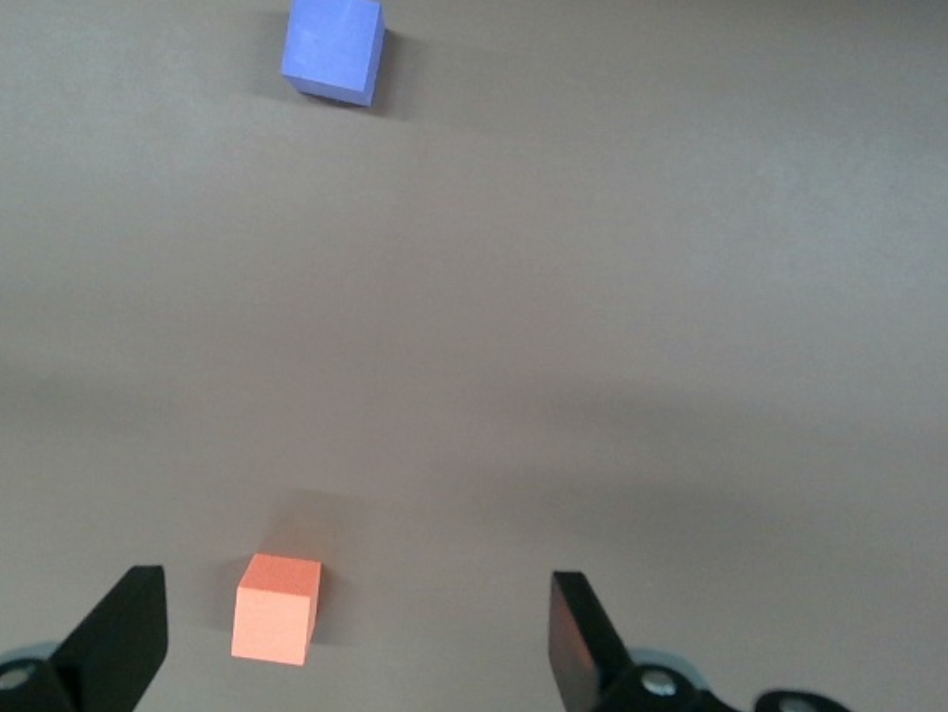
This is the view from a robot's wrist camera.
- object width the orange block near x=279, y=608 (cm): 6.4
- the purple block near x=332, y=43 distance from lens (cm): 45.1
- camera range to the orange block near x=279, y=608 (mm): 528
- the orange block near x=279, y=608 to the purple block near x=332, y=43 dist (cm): 43.0
